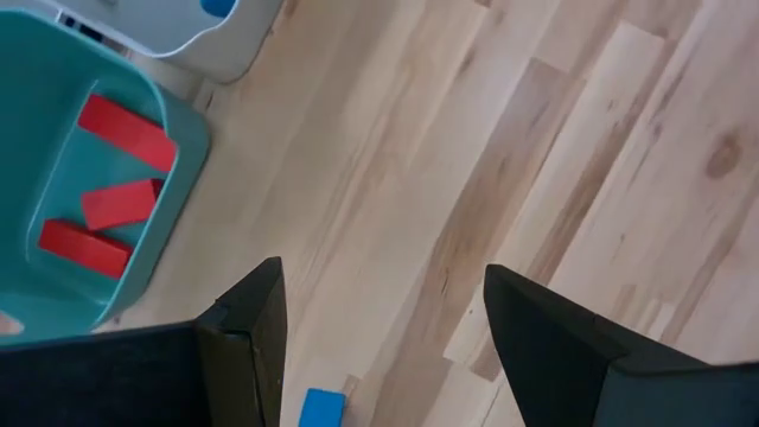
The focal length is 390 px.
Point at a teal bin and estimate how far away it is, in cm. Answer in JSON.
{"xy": [59, 297], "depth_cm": 30.5}
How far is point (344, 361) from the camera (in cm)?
29.7
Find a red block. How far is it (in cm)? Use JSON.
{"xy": [112, 122], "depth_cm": 29.7}
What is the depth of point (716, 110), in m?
0.27
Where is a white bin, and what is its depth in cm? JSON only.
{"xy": [164, 29], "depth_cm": 30.1}
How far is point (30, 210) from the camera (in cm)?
31.5
